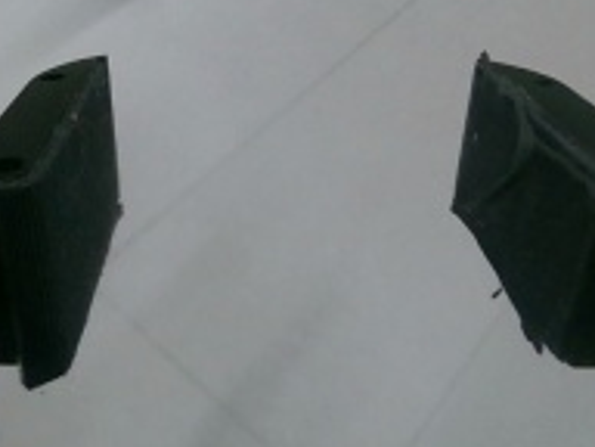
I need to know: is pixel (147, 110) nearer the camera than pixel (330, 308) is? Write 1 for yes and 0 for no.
0
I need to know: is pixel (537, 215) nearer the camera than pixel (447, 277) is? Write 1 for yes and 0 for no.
1
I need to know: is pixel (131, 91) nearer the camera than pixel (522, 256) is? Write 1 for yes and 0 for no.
0
